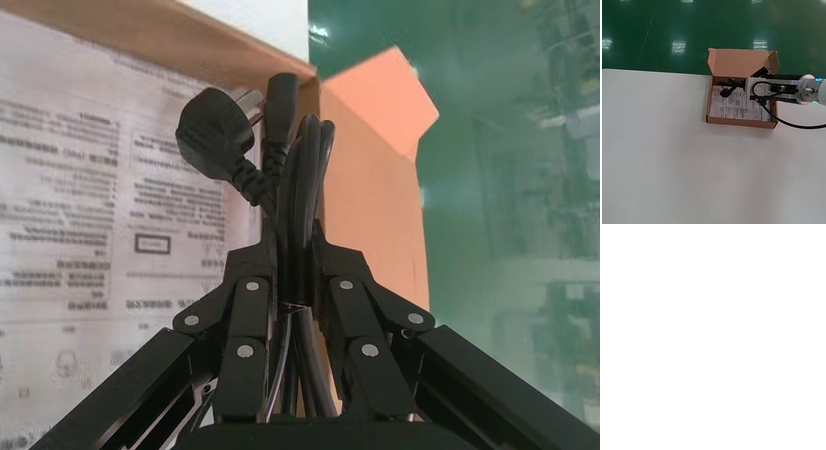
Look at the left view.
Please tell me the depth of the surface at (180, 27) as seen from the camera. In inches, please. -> That's 8.1 inches.
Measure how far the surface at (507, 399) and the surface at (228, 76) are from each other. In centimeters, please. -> Approximately 22.3 centimeters.
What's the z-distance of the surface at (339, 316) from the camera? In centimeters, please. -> The camera is 9.7 centimeters from the surface at (339, 316).
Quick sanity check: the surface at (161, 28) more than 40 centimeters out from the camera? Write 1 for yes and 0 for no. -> 0
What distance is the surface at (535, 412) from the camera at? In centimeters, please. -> It's about 7.6 centimeters away.
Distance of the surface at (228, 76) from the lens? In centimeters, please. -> I'd estimate 24.5 centimeters.
